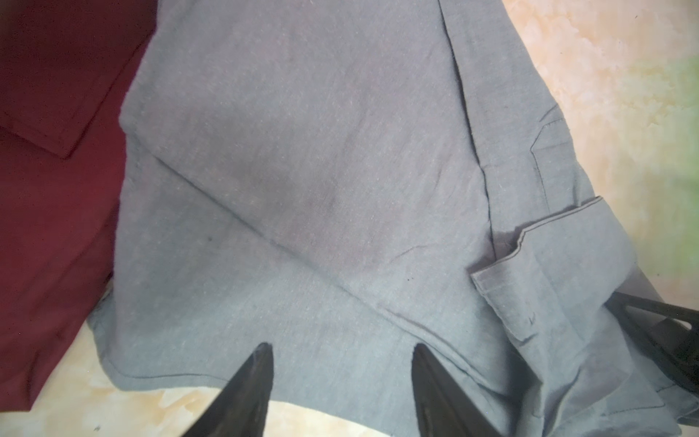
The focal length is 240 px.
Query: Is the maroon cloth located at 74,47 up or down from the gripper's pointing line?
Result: up
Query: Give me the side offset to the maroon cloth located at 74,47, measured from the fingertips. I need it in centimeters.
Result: 12.7 centimeters to the left
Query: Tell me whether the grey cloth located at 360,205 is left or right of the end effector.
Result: right
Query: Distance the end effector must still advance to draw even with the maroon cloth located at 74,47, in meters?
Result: about 0.080 meters
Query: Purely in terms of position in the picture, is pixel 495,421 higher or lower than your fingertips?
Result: lower
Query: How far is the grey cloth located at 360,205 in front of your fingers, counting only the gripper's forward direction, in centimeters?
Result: about 11.4 centimeters
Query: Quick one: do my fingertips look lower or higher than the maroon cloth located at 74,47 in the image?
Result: lower
